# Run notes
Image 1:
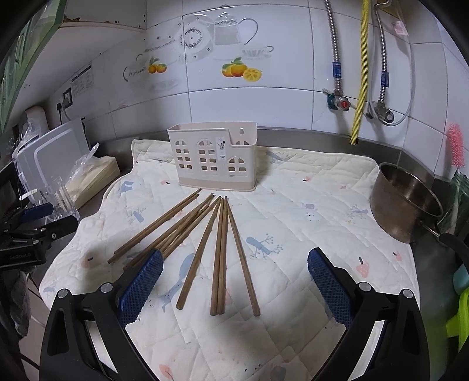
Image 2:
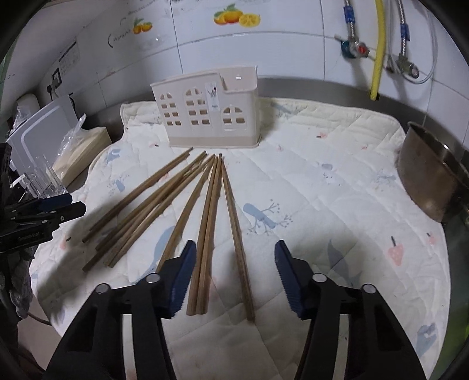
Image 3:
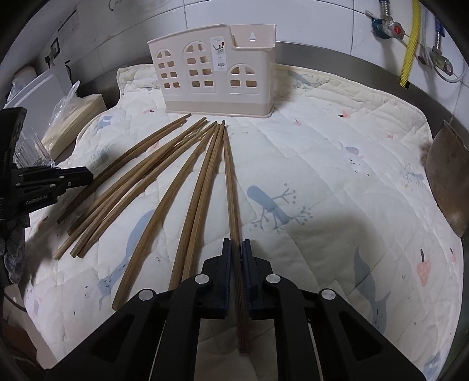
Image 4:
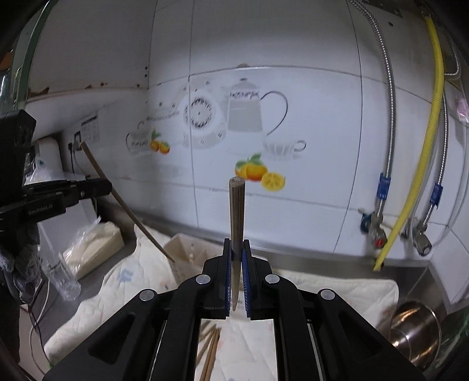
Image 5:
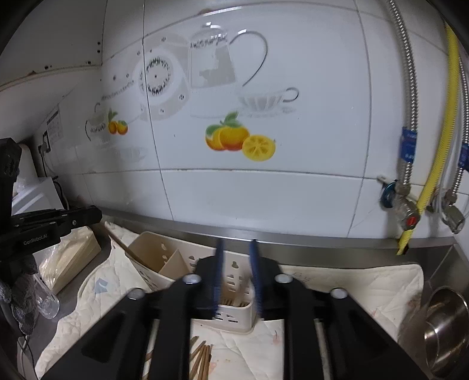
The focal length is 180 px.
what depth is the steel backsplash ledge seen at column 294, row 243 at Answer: 0.271 m
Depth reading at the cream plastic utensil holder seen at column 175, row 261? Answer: 0.257 m
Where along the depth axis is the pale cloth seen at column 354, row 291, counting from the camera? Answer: 0.245 m
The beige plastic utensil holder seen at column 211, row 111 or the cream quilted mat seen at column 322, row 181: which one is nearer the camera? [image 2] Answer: the cream quilted mat
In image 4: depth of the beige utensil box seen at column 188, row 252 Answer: 0.374 m
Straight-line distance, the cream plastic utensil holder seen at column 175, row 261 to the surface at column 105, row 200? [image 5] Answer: 0.320 m
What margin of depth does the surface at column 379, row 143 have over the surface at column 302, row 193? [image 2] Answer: 0.066 m
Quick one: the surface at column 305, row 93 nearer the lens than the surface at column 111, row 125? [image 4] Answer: yes
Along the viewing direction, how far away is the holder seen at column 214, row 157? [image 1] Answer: 0.366 m
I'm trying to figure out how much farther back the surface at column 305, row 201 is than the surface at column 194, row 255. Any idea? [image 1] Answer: 0.095 m
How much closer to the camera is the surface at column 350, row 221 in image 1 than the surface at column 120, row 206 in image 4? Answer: 0.250 m
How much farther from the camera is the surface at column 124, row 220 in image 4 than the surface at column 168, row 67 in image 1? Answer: 0.154 m
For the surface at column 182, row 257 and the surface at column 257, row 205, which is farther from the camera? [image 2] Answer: the surface at column 257, row 205
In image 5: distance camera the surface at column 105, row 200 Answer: 0.415 m
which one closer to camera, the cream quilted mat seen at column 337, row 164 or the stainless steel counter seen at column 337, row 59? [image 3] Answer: the cream quilted mat
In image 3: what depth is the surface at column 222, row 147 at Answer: 0.201 m
